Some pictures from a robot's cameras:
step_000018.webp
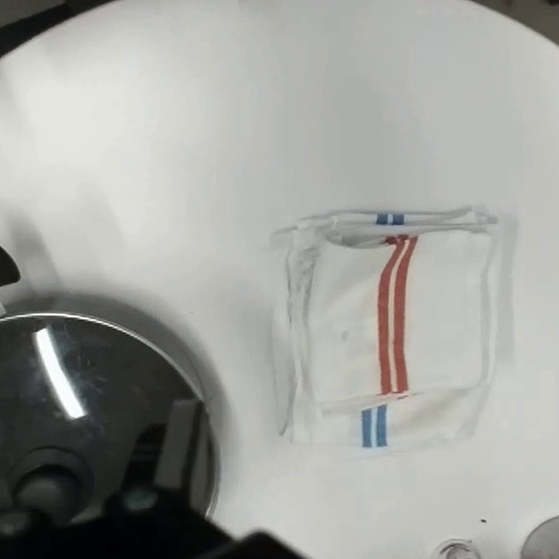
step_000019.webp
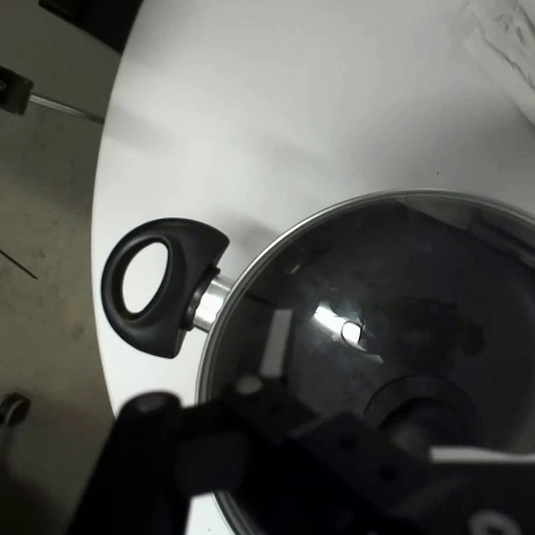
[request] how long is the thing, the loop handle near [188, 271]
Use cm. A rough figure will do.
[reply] 8 centimeters
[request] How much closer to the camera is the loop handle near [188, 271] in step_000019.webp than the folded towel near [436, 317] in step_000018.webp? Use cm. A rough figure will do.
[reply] 29 centimeters
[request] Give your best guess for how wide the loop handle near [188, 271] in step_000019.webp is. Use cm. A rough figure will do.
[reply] 5 centimeters
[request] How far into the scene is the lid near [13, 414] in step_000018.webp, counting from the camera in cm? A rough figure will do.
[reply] 52 centimeters
